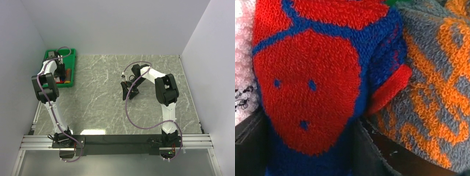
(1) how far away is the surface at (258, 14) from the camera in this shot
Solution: 0.101 m
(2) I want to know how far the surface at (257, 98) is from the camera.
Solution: 0.122 m
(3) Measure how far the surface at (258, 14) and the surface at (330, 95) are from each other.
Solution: 0.042 m
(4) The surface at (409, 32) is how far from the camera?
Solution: 0.115 m
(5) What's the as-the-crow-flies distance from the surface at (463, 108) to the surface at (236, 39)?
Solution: 0.093 m
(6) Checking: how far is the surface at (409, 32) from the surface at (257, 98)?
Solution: 0.072 m
